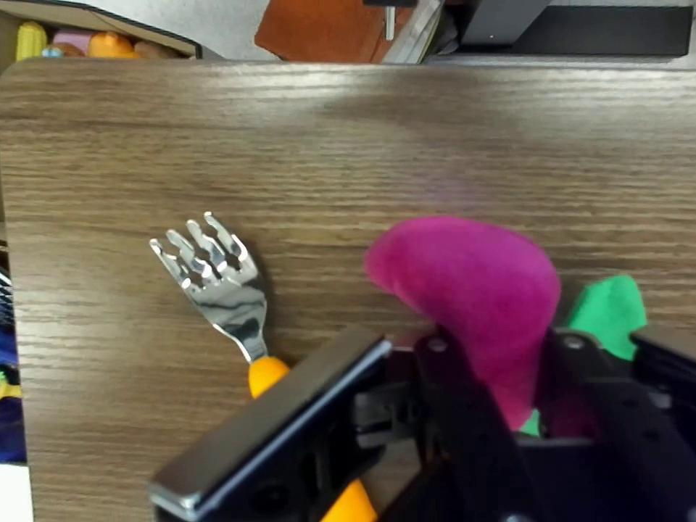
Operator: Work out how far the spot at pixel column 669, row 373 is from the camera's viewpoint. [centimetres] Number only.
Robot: 11.1
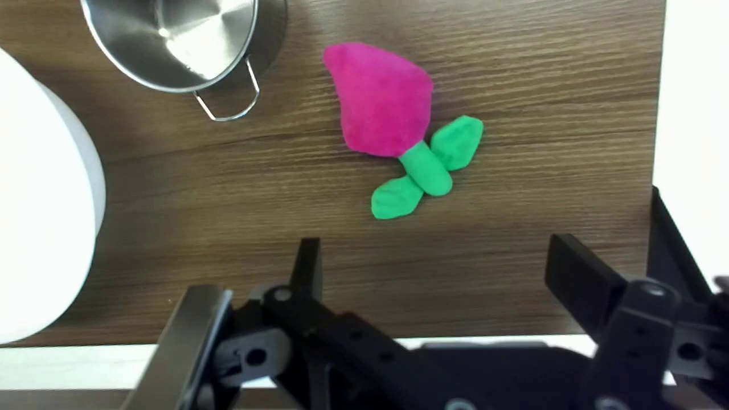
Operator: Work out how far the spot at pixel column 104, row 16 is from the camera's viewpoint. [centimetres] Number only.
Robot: 22.9
